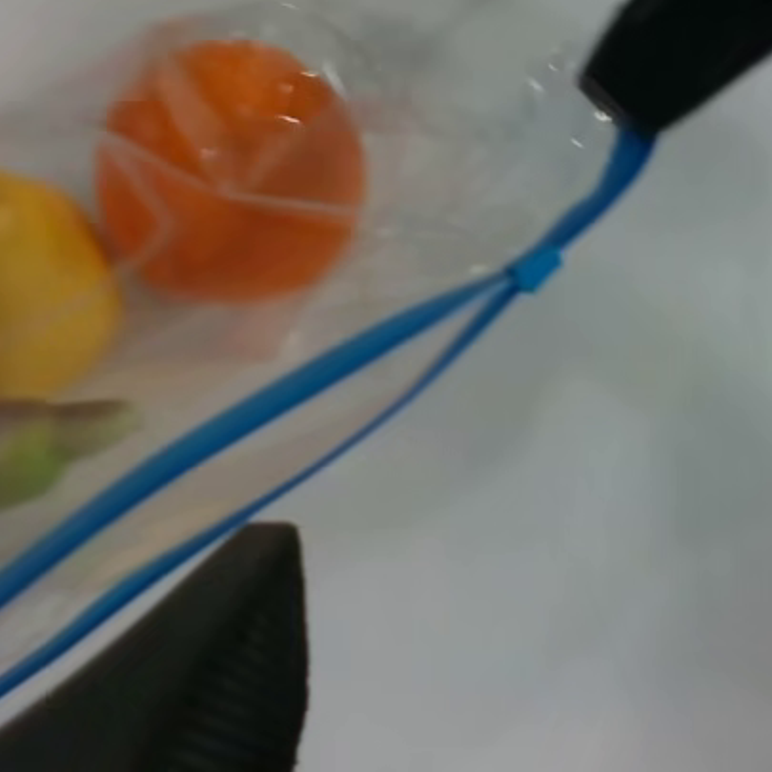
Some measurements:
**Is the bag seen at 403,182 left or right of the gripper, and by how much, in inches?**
Left by 1.8 in

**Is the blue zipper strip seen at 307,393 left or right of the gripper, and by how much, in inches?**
Left by 2.7 in

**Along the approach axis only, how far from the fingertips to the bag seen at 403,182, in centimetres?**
25.4 cm

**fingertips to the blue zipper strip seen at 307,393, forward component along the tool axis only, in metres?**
0.194 m

